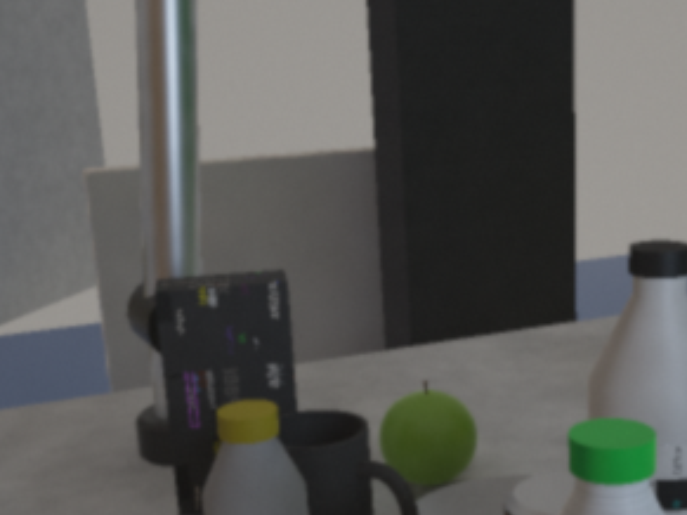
> How far back from the lens is the surface at (211, 513), in centimetres? Leave out the unit.
56.6
> From where this photo was taken, how far away is the mug at (345, 509), in centimetres? Leave out the unit.
62.5
> Of the two, the surface at (180, 459) and the surface at (343, 468), which is closest to the camera?
surface at (343, 468)
> How far away does the surface at (317, 253) sit from the point where this was shot, in centimetres? Leave out the unit.
275.5
> Going by depth from the camera, is the surface at (468, 175) the nearer one relative to the surface at (305, 457)? Reply YES or NO.
NO.
